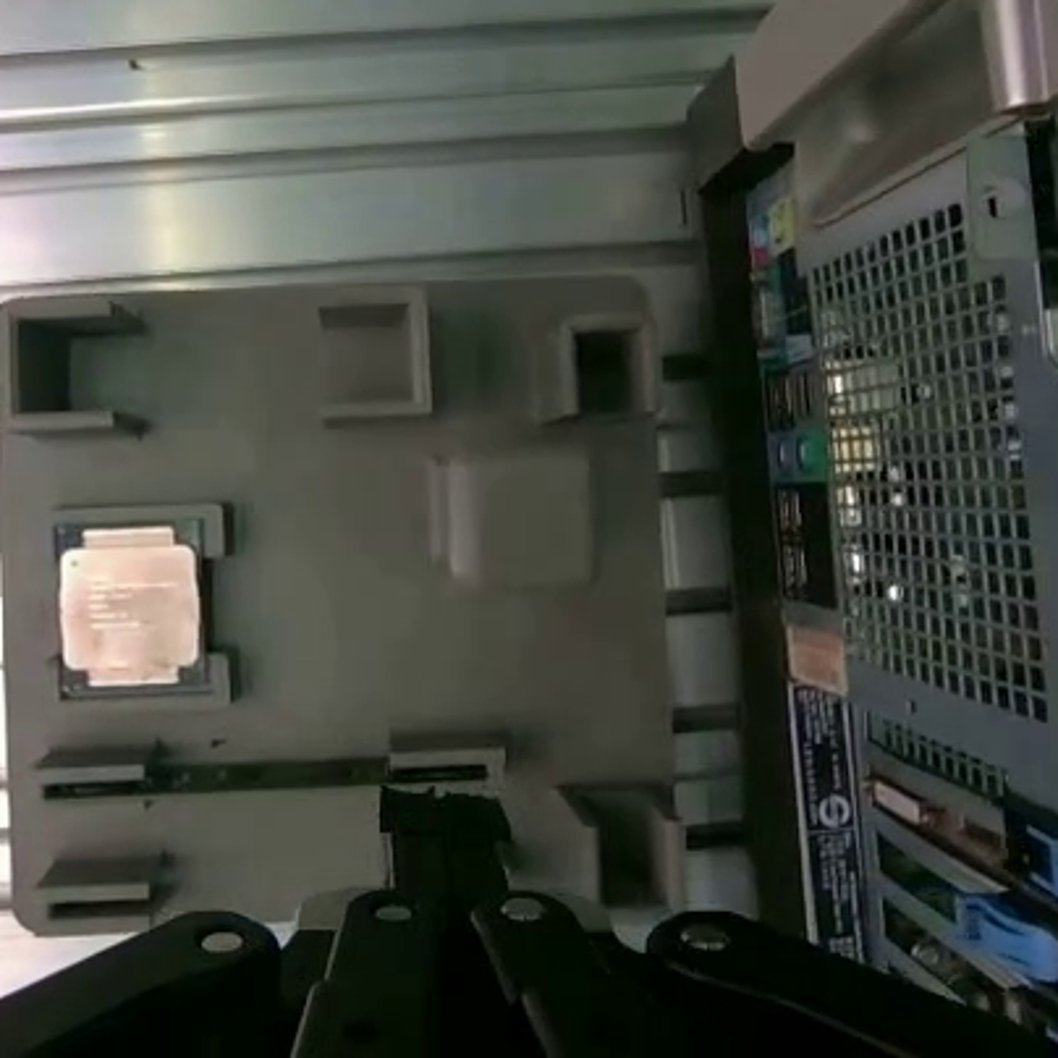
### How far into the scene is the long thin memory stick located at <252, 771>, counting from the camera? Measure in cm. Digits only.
33.5

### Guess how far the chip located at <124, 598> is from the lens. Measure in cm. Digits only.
32.4

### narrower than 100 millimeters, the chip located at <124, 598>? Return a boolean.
true

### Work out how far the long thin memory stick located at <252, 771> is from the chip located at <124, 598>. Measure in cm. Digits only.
7.0

